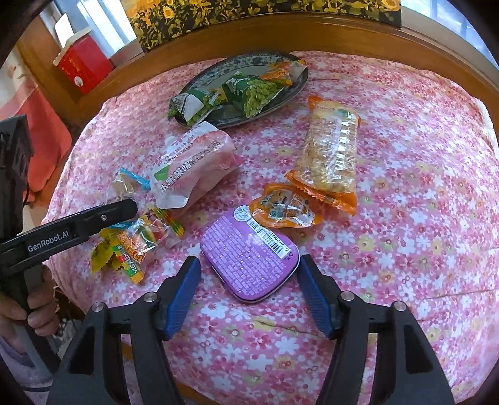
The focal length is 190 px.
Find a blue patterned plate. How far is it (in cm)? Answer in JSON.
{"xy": [255, 64], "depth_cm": 22.5}
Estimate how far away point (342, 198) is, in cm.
11.3
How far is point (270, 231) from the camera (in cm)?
11.5
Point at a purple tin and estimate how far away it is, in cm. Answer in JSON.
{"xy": [253, 259], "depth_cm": 10.8}
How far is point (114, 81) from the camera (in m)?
0.30
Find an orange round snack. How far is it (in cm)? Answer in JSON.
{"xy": [283, 206], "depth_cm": 11.9}
